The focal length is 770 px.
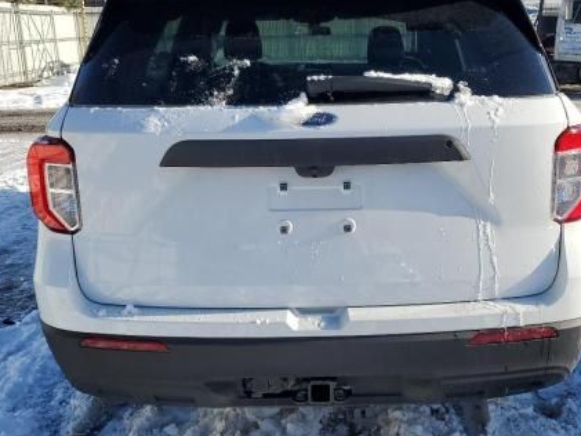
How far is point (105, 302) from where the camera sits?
8.39ft

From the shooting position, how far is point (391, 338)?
8.04 ft

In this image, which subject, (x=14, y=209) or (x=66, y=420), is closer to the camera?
(x=66, y=420)

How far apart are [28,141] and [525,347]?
35.9 ft

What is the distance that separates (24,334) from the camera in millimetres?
4378

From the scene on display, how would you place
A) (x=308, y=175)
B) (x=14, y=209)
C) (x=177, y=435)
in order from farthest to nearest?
(x=14, y=209) → (x=177, y=435) → (x=308, y=175)

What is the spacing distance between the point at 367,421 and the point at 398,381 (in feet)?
2.70

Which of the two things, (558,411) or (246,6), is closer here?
(246,6)

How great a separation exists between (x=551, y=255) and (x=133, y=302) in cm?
138

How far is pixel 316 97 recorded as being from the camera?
2441mm

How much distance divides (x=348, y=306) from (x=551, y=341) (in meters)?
0.69

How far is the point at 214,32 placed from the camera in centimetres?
268

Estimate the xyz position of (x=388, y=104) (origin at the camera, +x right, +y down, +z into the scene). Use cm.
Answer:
(31, -36, 240)

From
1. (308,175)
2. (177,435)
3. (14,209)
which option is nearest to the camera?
(308,175)

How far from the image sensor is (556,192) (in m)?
2.46

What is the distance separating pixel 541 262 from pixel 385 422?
113 centimetres

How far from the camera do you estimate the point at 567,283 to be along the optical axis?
8.19ft

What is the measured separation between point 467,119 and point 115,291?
1.26 m

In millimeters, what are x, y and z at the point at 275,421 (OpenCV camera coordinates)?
(-63, 864, 3272)

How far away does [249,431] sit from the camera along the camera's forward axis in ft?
10.5

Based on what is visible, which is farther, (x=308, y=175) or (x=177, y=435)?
(x=177, y=435)

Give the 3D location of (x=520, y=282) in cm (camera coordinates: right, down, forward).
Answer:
(75, 21, 248)

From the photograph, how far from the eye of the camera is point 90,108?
2546 millimetres
